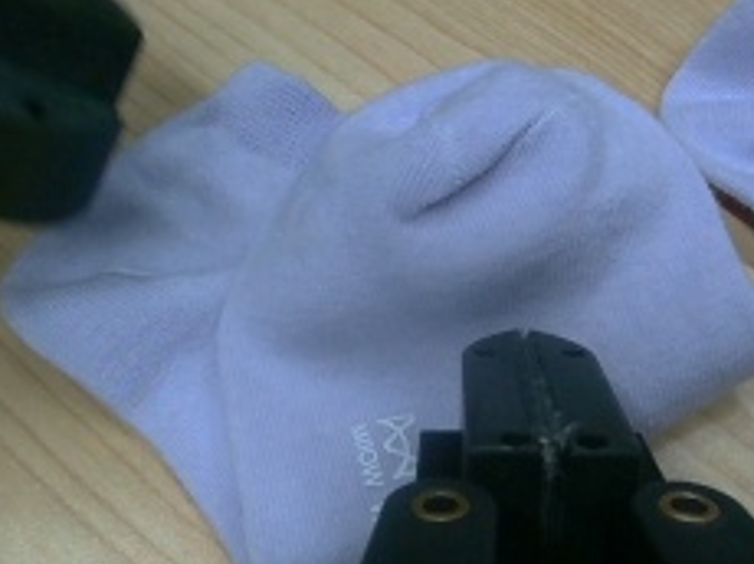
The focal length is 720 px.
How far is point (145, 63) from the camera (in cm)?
15.9
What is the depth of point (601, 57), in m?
0.154
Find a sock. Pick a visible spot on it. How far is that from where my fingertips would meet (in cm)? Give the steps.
Where the fingertips would meet: pixel (507, 405), depth ≈ 11.2 cm
Sock: pixel (496, 208), depth ≈ 10.7 cm
Ahead = object depth − fingertip depth = 10.7 − 11.2 = -0.5 cm
Right of the fingertips ≈ -0.2 cm
Down from the fingertips ≈ -3.0 cm
Distance = √(ahead² + right² + down²) = √((-0.5)² + (-0.2)² + (-3.0)²) = 3.0 cm
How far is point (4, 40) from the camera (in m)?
0.104
